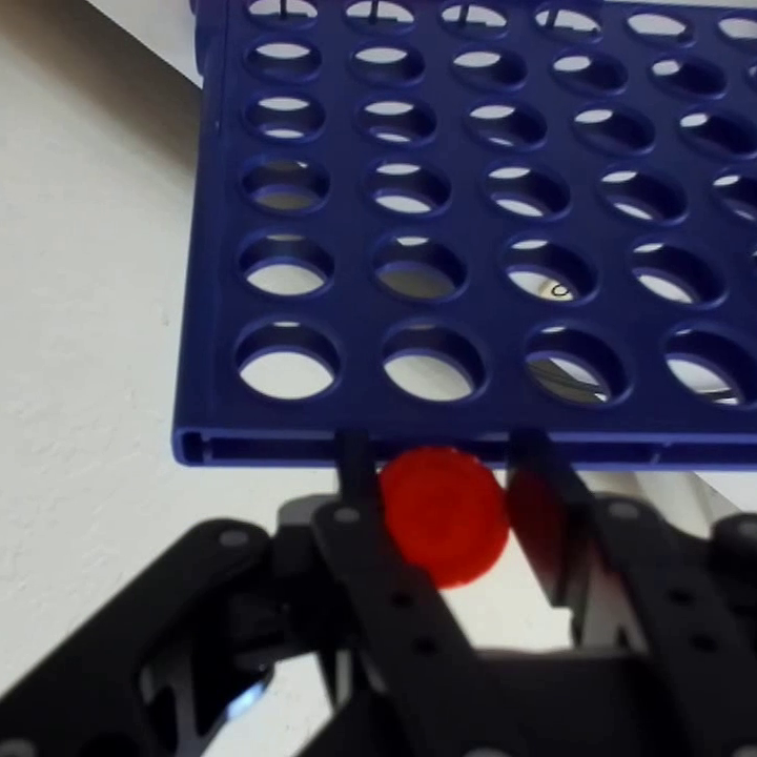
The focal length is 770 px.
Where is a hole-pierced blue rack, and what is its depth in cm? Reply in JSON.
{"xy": [607, 206], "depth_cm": 21.6}
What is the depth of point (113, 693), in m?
0.088
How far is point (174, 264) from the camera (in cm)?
35.7
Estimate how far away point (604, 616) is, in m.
0.111
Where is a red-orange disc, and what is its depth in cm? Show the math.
Location: (448, 524)
Edges: (433, 448), (458, 584)
Size in pixels = sqrt((458 - 433)^2 + (584 - 448)^2) = 138 px
Actual size ≈ 2.9 cm
Depth = focal length * actual size / size in pixels = 770 * 2.9 / 138 = 16.2 cm
